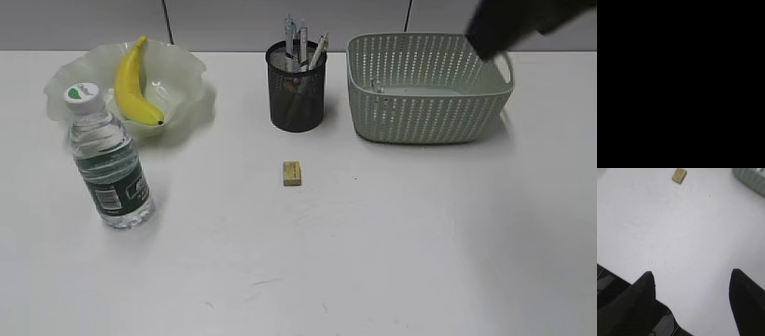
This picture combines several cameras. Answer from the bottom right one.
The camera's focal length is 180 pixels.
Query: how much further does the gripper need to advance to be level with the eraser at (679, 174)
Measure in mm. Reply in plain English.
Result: The gripper's remaining advance to be level with the eraser at (679, 174) is 328 millimetres.
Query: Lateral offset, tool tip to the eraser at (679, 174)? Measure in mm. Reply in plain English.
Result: The side offset from the fingertips to the eraser at (679, 174) works out to 22 millimetres left.
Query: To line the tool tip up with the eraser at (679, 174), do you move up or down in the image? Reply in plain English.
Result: From the wrist cam's viewpoint, getting the tool on the eraser at (679, 174) means going up.
